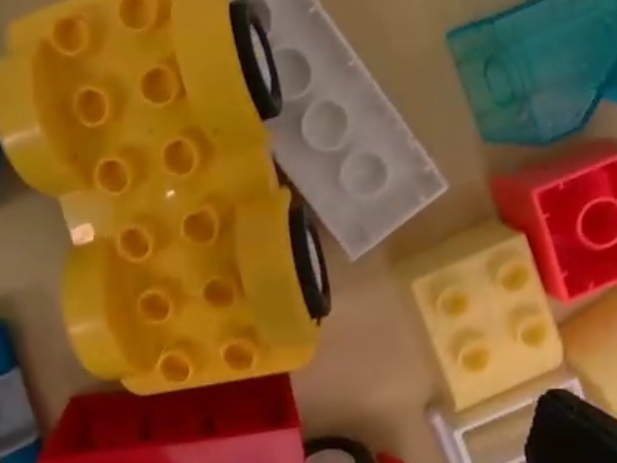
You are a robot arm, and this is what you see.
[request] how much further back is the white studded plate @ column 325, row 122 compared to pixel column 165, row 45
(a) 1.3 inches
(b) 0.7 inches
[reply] (a)
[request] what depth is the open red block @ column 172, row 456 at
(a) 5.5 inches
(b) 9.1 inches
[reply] (a)
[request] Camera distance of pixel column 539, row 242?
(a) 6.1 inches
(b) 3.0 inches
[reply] (a)
